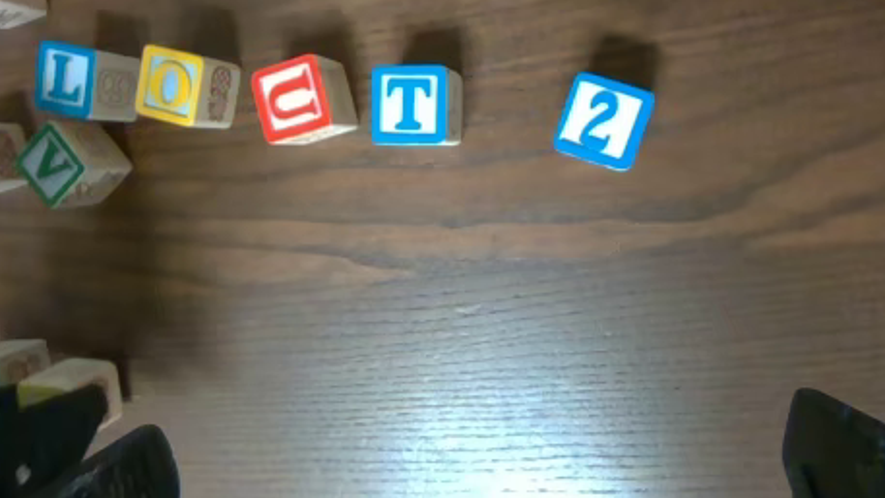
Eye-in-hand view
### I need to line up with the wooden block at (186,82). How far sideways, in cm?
Left: 11.6 centimeters

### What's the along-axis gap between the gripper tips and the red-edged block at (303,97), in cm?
18.1 centimeters

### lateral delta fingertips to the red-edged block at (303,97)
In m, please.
Left: 0.064 meters

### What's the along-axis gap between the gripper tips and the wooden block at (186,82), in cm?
19.4 centimeters

